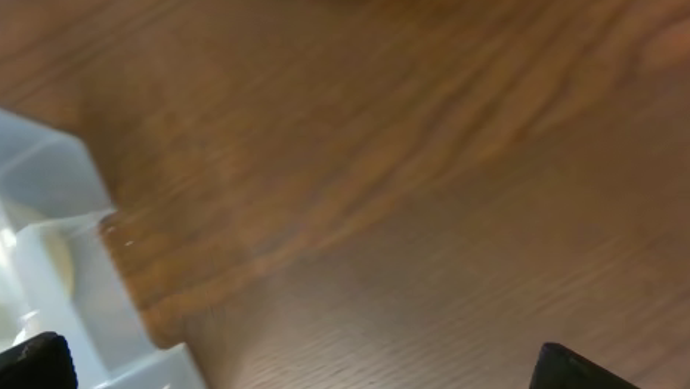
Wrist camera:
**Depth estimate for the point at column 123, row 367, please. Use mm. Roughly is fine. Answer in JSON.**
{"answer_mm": 319}

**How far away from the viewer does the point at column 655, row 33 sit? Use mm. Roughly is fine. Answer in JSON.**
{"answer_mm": 298}

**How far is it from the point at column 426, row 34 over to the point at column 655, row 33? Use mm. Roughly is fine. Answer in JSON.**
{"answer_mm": 130}

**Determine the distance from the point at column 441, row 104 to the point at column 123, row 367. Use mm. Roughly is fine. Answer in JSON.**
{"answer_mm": 279}

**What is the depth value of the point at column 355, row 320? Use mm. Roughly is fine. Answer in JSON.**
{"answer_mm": 311}

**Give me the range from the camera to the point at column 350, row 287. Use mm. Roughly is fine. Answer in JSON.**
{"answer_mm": 311}

